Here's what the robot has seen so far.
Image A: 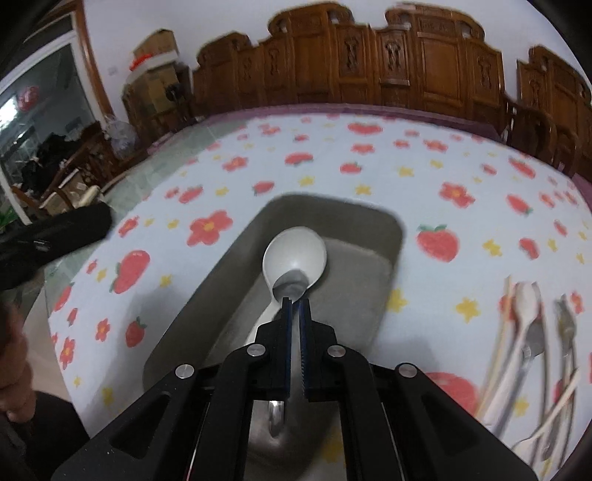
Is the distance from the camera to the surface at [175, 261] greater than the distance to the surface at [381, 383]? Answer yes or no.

yes

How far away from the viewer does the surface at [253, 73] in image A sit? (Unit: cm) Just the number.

113.9

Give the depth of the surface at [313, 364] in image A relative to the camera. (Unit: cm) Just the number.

7.6

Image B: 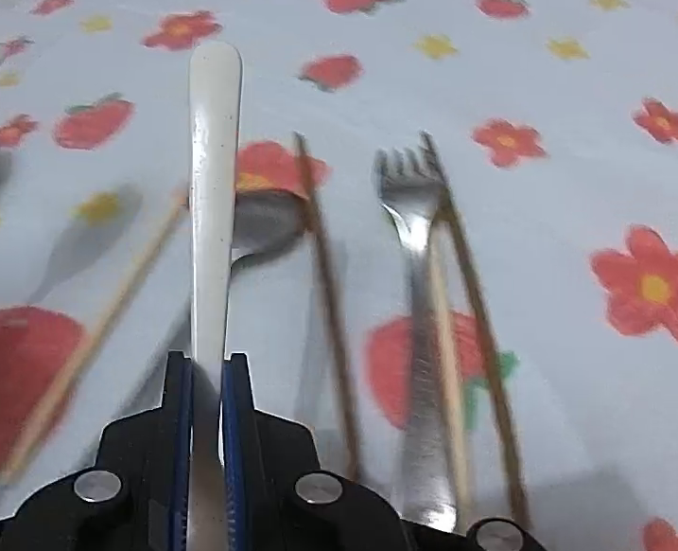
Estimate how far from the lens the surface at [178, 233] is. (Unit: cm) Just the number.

24.9

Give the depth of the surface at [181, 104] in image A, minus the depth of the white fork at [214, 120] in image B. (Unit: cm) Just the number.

124.6

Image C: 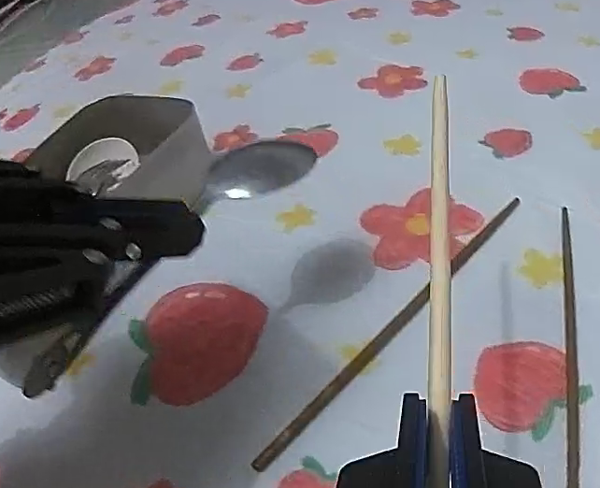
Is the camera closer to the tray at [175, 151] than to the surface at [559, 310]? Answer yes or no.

no

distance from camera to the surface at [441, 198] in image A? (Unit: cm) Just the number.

24.9

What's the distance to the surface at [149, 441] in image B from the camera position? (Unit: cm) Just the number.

9.1

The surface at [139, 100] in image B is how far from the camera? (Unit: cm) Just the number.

32.0

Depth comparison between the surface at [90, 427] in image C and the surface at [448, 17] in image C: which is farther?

surface at [448, 17] in image C

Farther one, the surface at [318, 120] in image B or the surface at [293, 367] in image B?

surface at [318, 120] in image B

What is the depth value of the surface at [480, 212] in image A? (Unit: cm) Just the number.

22.0

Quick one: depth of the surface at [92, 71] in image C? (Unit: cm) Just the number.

64.2

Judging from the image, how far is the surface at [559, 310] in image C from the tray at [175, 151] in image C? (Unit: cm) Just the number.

24.5

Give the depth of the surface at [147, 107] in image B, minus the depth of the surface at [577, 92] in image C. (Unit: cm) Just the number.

-8.1

